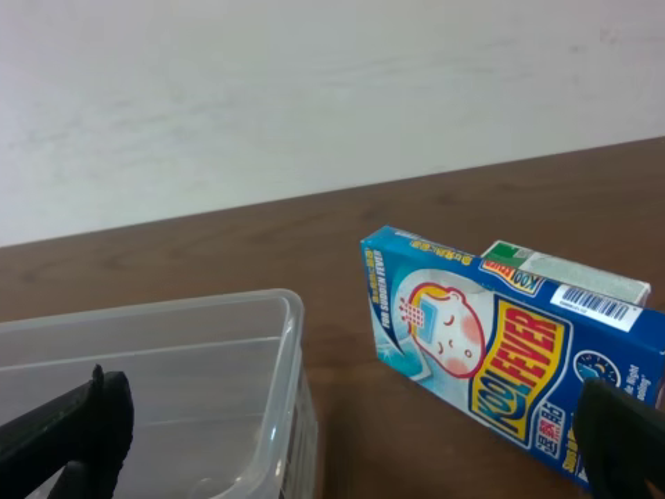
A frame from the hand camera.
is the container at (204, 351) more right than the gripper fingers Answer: No.
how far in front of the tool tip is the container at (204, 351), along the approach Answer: 0.151 m.
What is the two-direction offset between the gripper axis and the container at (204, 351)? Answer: Left: 0.091 m, then down: 0.101 m.
